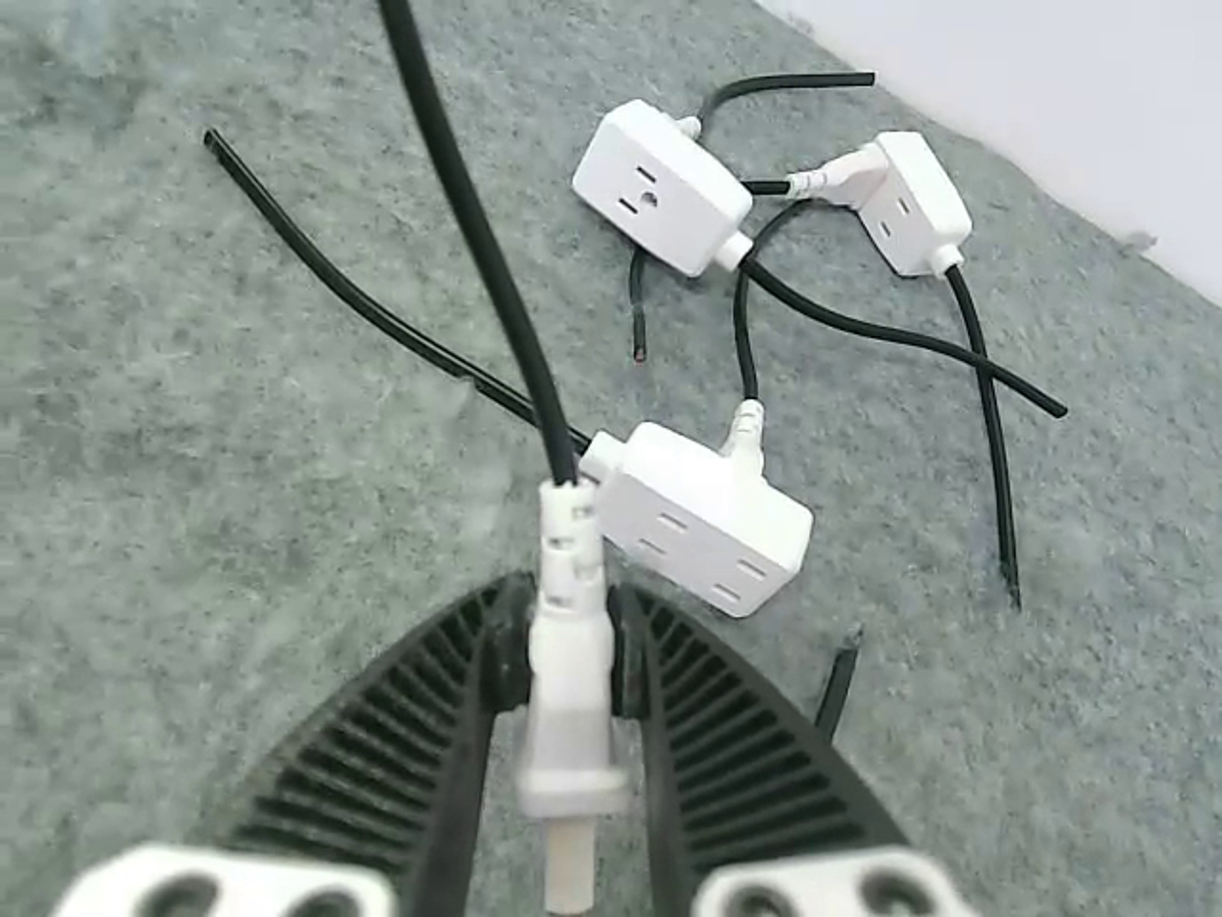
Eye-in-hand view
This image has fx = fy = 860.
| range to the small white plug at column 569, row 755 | 11.7 centimeters. |
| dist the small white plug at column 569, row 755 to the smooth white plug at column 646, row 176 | 18.6 centimeters. |
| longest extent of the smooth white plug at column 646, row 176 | 5.5 centimeters. |
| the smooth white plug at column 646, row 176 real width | 3.3 centimeters. |
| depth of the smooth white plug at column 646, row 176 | 25.5 centimeters. |
